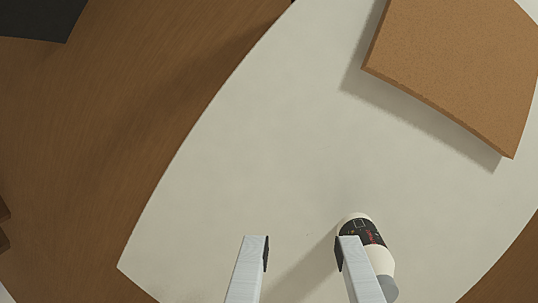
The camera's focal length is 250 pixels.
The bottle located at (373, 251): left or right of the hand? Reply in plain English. To bring the tool in line with the bottle located at (373, 251), nudge it right.
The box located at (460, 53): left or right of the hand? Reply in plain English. To bring the tool in line with the box located at (460, 53), nudge it right.
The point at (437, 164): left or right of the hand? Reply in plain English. To bring the tool in line with the point at (437, 164), nudge it right.
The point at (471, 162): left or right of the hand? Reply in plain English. To bring the tool in line with the point at (471, 162), nudge it right.
